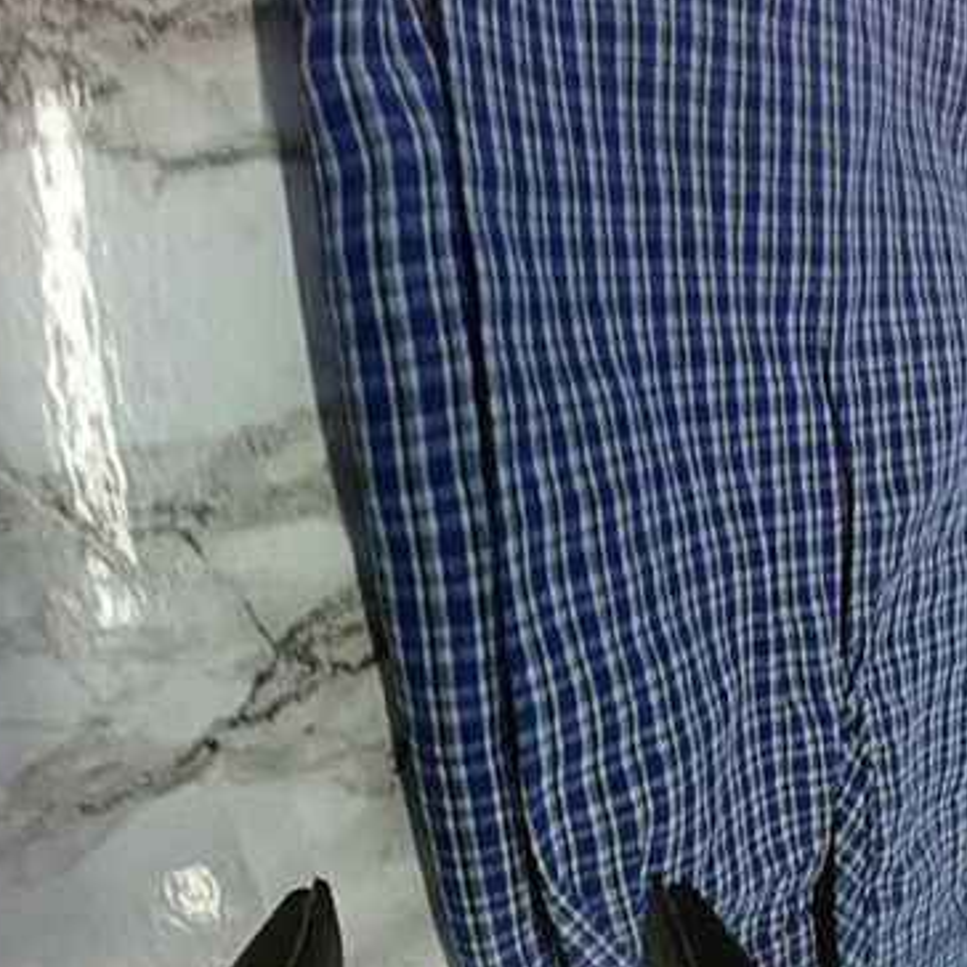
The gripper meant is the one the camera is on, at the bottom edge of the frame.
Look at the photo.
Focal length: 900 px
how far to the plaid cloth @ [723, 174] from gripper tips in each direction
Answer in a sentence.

To touch the plaid cloth, the robot must shift its gripper 1.6 inches right, 2.8 inches up and 3.7 inches forward.

